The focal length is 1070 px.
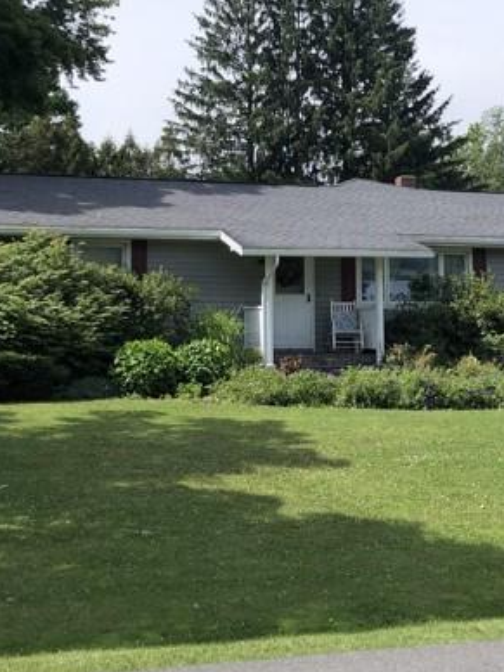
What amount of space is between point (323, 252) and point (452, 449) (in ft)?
29.6

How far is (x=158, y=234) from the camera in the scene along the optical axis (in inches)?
851

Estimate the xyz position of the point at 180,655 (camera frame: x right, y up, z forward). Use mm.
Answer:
(-386, -1733, 6095)

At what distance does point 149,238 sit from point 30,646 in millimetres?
15876

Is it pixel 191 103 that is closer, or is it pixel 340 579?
pixel 340 579

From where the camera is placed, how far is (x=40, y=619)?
6.95m

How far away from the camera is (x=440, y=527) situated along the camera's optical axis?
30.9 feet

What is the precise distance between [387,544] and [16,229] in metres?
13.7

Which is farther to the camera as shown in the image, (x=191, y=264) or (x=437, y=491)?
(x=191, y=264)

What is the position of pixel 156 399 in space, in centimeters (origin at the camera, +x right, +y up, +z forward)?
(-150, -98, 1718)

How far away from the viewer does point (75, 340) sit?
17828mm

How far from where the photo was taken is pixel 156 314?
19343 mm

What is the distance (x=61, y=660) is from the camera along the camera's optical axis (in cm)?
600

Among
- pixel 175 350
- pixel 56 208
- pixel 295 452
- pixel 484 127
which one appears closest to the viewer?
pixel 295 452

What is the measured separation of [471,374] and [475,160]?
50.3m

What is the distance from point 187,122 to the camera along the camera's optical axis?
53.2 metres

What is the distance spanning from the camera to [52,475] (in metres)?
11.0

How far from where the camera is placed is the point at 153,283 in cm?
1960

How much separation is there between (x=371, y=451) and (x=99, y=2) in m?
26.0

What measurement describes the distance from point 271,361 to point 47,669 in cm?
1494

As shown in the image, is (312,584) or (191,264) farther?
(191,264)

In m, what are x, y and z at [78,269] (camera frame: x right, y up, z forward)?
(-3.03, 1.17, 18.78)

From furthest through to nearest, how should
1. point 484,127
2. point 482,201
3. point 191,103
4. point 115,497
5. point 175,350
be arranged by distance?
point 484,127
point 191,103
point 482,201
point 175,350
point 115,497
